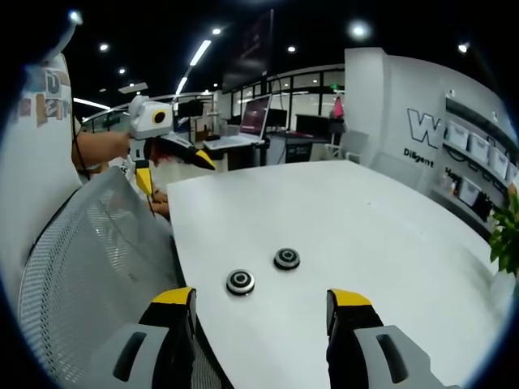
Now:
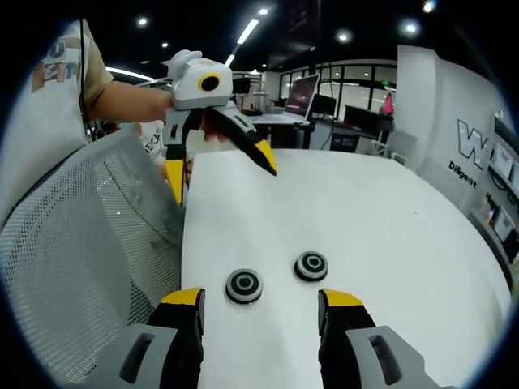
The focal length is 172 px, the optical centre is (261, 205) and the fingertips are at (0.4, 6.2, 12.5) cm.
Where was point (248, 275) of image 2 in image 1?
[242, 273]
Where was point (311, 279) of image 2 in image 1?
[288, 267]
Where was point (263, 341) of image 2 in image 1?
[258, 327]
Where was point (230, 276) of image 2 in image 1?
[229, 276]
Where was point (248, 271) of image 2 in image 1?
[242, 270]
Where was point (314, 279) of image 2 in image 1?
[290, 268]
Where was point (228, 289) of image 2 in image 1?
[228, 285]
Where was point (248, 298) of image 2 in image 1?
[245, 289]
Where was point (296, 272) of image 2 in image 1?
[275, 265]
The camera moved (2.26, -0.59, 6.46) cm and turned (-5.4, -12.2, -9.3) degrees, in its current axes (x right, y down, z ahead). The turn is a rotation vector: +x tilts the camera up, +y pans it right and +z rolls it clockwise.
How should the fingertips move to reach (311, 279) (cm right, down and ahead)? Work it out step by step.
In image 1: (288, 267)
Lens distortion: too large to triangulate
Estimated depth ≈ 19.4 cm
Right of the camera ≈ 6.3 cm
Down from the camera ≈ 9.1 cm
From the fingertips = (right, down, depth) − fingertips = (6.3, 9.1, 19.4) − (0.4, 6.2, 12.5) = (5.9, 2.9, 6.9) cm
If I closed now, would that point be between the fingertips? no
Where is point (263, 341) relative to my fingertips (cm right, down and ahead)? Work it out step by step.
In image 1: (258, 327)
Lens distortion: too large to triangulate
Estimated depth ≈ 13.8 cm
Right of the camera ≈ 0.2 cm
Down from the camera ≈ 14.1 cm
From the fingertips = (right, down, depth) − fingertips = (0.2, 14.1, 13.8) − (0.4, 6.2, 12.5) = (-0.2, 7.9, 1.3) cm
If I closed now, would that point be between the fingertips? no
